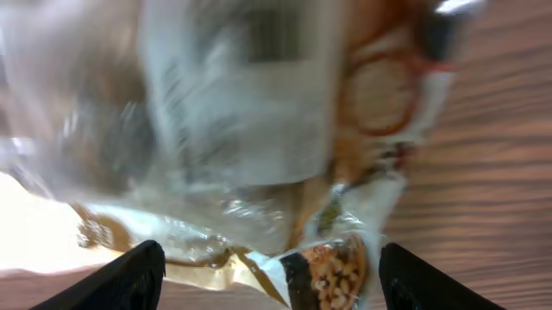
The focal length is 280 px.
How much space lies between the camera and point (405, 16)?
0.262 ft

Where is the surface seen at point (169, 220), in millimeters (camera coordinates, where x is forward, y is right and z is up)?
(117, -44, -28)

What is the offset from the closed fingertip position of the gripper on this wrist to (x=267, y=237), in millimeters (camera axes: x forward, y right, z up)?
(20, -2, 1)

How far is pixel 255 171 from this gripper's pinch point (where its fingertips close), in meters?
0.030

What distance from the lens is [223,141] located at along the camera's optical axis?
3.73 inches

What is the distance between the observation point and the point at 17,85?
0.093 meters

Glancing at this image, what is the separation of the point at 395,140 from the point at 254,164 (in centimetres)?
5.0

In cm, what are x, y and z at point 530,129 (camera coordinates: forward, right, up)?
(9.3, 8.7, 0.8)

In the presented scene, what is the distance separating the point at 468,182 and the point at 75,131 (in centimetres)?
14.5

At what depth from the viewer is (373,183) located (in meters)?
0.105

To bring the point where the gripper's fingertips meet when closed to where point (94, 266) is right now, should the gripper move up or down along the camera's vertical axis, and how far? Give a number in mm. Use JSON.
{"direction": "down", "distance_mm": 19}

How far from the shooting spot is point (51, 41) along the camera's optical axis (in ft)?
0.283

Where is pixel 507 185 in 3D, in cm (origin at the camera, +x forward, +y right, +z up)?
(10.3, 8.7, -1.2)

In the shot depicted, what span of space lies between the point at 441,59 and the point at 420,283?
6.5cm

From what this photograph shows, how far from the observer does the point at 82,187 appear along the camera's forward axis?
0.111 metres

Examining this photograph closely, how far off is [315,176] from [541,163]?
0.080 m

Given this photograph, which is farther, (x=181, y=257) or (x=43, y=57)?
(x=181, y=257)

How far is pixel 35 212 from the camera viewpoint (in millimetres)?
119

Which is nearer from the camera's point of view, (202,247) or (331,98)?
(331,98)

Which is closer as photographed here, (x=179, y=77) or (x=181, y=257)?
(x=179, y=77)

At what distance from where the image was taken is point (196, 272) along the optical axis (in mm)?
130

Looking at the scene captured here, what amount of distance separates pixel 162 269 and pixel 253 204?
0.125 feet

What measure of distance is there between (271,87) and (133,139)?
0.174 ft

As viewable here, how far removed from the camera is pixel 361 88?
8.9 cm

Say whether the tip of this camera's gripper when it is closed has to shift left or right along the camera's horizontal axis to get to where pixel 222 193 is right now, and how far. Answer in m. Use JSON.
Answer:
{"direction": "left", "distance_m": 0.019}
